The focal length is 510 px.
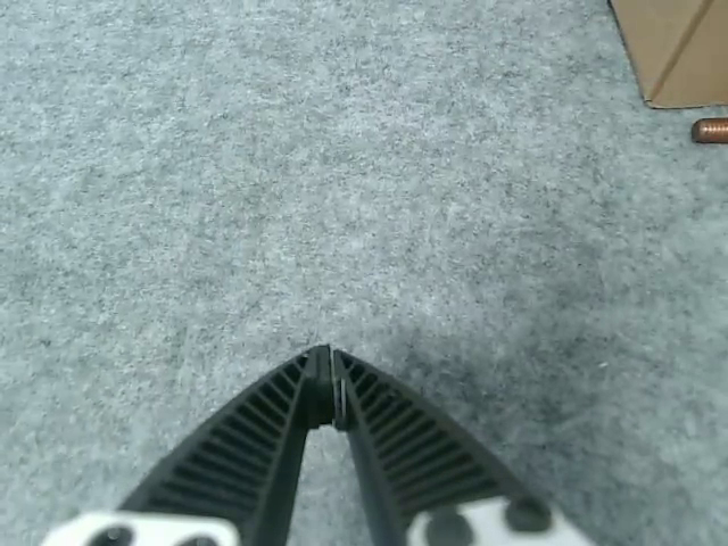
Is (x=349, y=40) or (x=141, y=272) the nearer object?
(x=141, y=272)

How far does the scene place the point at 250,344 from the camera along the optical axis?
0.587 feet

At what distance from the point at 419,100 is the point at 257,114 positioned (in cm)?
7.0

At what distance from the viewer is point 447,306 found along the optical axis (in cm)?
18.1

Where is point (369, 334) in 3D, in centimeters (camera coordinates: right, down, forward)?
(0.2, 2.1, 17.8)

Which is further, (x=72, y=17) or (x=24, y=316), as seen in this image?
(x=72, y=17)

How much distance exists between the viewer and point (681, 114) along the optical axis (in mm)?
211

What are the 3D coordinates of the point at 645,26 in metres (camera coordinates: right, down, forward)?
(0.115, -0.100, 0.209)

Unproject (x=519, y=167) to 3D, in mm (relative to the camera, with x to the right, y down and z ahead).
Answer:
(62, -42, 204)

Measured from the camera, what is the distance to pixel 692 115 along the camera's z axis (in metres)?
0.210

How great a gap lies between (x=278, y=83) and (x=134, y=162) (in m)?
0.071

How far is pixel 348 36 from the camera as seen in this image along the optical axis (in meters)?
0.242

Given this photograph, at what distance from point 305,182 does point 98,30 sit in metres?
0.146

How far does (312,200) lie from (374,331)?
0.196ft

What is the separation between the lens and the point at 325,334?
179mm

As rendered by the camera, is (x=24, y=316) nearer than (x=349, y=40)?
Yes

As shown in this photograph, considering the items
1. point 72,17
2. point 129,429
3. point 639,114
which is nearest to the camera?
point 129,429

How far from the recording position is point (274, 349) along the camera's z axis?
178mm

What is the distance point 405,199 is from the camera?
7.90 inches

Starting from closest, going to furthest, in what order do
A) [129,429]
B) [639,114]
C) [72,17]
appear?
1. [129,429]
2. [639,114]
3. [72,17]

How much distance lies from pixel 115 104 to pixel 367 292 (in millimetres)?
148

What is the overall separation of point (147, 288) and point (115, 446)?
56 millimetres

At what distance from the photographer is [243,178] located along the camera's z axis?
0.209 m
